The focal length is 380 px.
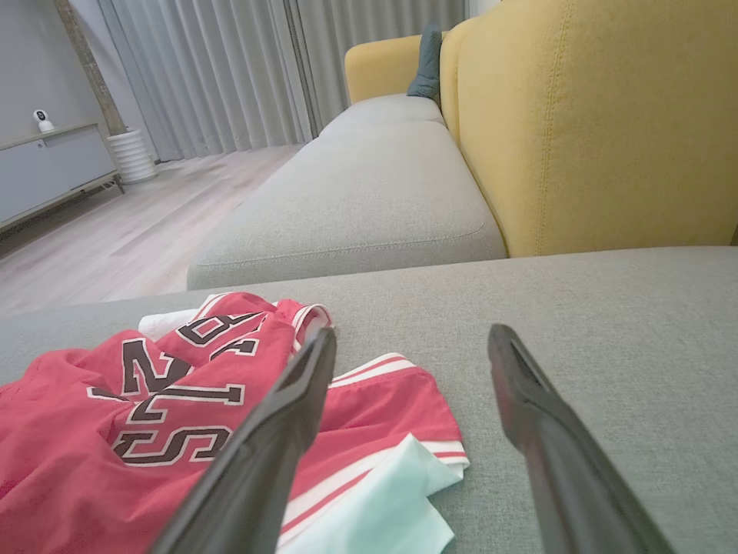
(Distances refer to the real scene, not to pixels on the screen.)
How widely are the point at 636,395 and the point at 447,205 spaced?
49.2cm

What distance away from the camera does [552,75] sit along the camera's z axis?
447 millimetres

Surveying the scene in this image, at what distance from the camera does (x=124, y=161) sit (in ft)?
10.16

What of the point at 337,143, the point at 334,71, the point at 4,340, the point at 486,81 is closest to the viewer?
the point at 4,340

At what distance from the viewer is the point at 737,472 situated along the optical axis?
17.1 cm

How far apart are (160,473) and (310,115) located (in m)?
3.74

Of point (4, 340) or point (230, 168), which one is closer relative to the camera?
point (4, 340)

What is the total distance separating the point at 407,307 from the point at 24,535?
293 mm

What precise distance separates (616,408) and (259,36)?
3.91 meters

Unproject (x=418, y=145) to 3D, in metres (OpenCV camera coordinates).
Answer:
(0.142, -0.372, 1.095)

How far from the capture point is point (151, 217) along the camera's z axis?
2280mm

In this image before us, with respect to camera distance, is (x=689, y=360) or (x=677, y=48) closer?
(x=689, y=360)

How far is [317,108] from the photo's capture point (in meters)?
3.60

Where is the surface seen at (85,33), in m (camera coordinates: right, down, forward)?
(-2.164, -1.862, 3.140)

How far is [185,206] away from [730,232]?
2.46m

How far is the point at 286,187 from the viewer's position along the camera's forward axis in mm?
883

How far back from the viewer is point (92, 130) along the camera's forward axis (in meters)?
2.76

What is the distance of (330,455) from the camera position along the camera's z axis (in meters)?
0.21

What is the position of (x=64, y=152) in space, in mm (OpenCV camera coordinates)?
(-1874, -762, 2519)

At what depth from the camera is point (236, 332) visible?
28.1 cm

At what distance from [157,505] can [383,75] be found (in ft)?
9.13

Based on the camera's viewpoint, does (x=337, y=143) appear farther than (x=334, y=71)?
No

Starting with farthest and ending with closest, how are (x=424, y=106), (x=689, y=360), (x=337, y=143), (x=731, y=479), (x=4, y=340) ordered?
(x=424, y=106)
(x=337, y=143)
(x=4, y=340)
(x=689, y=360)
(x=731, y=479)
